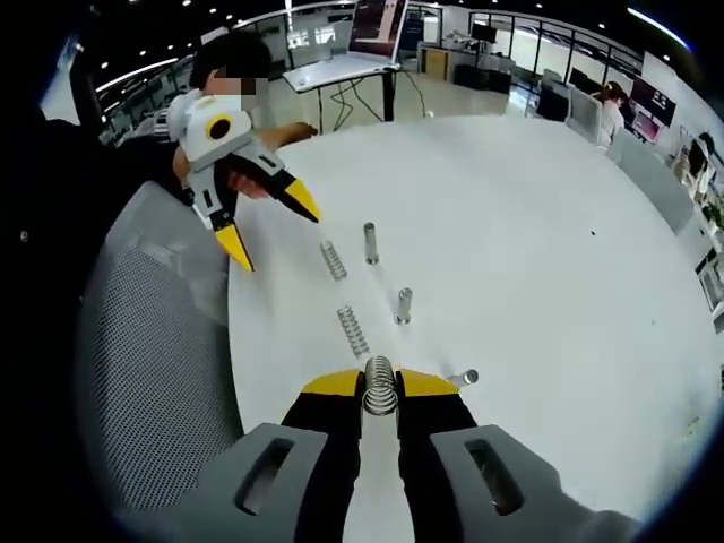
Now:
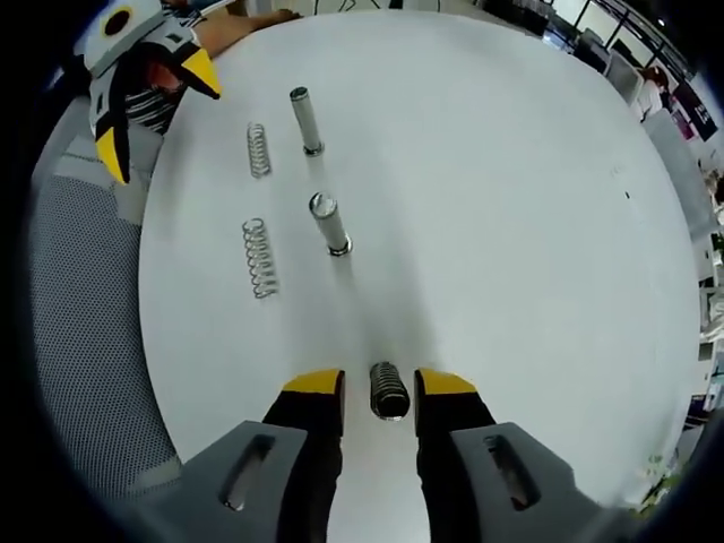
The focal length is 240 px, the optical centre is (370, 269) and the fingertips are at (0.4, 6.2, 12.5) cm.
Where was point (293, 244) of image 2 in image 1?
[373, 322]
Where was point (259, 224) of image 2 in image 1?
[348, 310]
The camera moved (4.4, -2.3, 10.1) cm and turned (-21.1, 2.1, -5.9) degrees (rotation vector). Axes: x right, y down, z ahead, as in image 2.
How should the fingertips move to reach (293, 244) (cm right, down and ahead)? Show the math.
In image 1: (373, 322)
Lens distortion: small
Corrected for the turn = (373, 322) rotated by (21.1, -2.1, 5.9) degrees = (363, 232)
Shift in x = 363 - 293 = 70 px
Pixels from centre = 363 - 370 = -7 px
Depth = (focal length * move right - pixels from centre * move ahead) / shift = (240 * 4.4 - (-7) * 10.1) / 70 = (1056 - (-70.7)) / 70 = 1126.7 / 70 = 16.1 cm
Right of the camera ~ -5.4 cm
Down from the camera ~ -1.7 cm
From the fingertips = (right, down, depth) - fingertips = (-5.4, -1.7, 16.1) - (0.4, 6.2, 12.5) = (-5.8, -7.9, 3.6) cm
Would the fingertips close on that exact spot? no
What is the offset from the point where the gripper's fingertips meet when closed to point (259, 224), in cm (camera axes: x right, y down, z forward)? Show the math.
In image 1: (348, 310)
Lens distortion: too large to triangulate
Depth by eye ~ 15.5 cm
Right of the camera ~ -7.8 cm
Down from the camera ~ -3.1 cm
From the fingertips = (right, down, depth) - fingertips = (-7.8, -3.1, 15.5) - (0.4, 6.2, 12.5) = (-8.2, -9.3, 3.0) cm
Would the fingertips close on that exact spot? no
